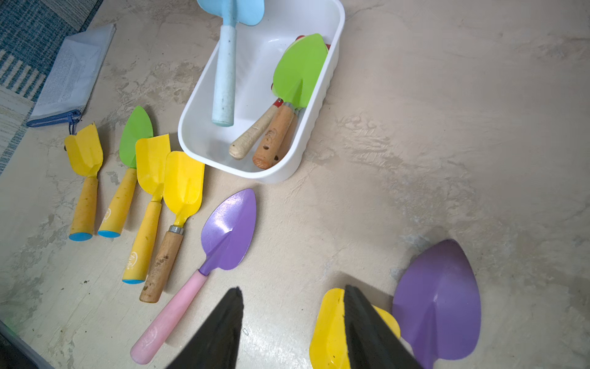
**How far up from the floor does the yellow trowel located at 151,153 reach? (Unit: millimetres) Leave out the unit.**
32

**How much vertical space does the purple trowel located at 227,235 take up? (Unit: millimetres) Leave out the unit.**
36

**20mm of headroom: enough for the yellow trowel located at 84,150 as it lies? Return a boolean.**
False

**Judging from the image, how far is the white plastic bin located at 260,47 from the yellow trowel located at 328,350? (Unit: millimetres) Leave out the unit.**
416

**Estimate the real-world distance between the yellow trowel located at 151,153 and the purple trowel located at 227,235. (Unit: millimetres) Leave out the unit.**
183

